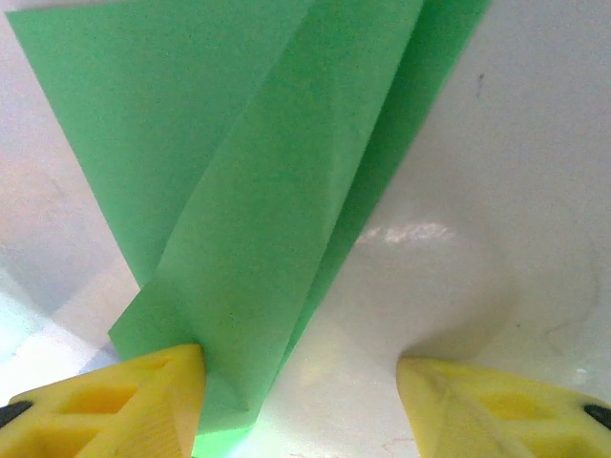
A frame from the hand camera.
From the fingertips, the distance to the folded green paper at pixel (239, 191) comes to 4.9 cm.
